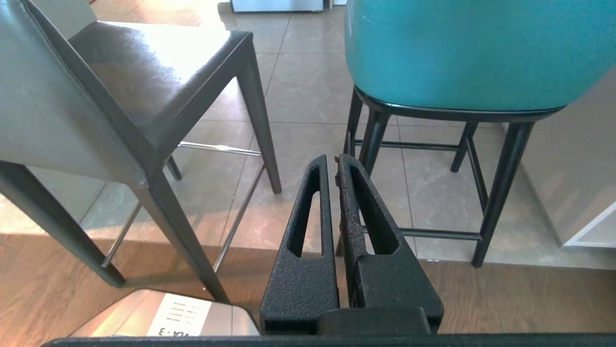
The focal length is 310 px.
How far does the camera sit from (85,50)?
0.634 meters

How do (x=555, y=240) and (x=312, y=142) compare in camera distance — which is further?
(x=312, y=142)

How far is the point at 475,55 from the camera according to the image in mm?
409

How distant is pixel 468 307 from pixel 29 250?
52.78 inches

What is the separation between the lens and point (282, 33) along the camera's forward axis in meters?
1.889

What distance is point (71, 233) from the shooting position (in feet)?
2.345

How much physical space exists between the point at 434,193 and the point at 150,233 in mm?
956

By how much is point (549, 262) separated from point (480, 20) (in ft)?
2.701

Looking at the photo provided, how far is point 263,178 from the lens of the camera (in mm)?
1147

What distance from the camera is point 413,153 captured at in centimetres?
118.6

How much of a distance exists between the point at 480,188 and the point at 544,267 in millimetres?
301

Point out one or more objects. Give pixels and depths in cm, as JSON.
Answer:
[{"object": "grey stool", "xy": [72, 106], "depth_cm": 33.8}, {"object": "teal stool", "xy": [462, 53], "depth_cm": 40.9}]

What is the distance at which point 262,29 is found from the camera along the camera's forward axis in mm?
1935

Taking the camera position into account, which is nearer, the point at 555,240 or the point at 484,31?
the point at 484,31

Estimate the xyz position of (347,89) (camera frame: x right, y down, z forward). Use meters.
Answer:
(0.173, -0.405, 1.488)

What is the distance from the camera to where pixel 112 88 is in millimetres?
534

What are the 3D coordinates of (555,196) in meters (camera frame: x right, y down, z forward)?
(0.667, 0.058, 0.848)
